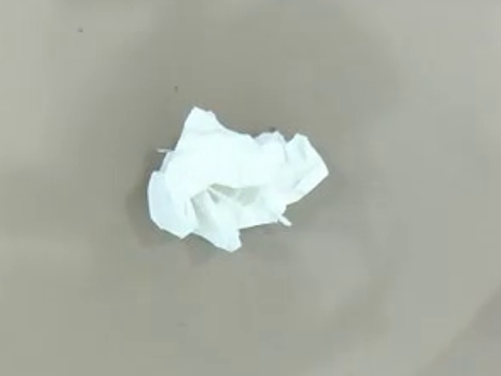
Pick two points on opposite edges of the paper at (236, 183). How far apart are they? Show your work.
Physical size ≈ 4.8 cm
Opposite edges: (218, 248), (250, 136)
Apparent size = √((250 − 218)² + (248 − 136)²) = 116 px
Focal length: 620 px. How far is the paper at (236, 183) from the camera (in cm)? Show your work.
Distance = focal length × physical size ÷ apparent size = 620 × 4.8 ÷ 116 = 25.7 cm
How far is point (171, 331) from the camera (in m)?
0.29
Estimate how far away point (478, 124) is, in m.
0.26
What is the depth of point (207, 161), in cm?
22.9
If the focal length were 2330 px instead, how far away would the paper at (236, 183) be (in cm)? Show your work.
Distance = focal length × physical size ÷ apparent size = 2330 × 4.8 ÷ 116 = 96.4 cm
